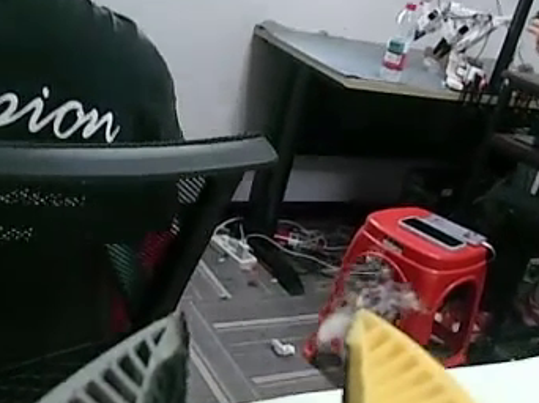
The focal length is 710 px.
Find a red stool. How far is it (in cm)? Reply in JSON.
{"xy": [434, 255], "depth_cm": 161.8}
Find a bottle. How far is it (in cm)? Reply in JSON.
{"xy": [394, 62], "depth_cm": 195.7}
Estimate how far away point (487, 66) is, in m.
2.15
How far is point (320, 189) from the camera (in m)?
2.48
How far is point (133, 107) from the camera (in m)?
0.64
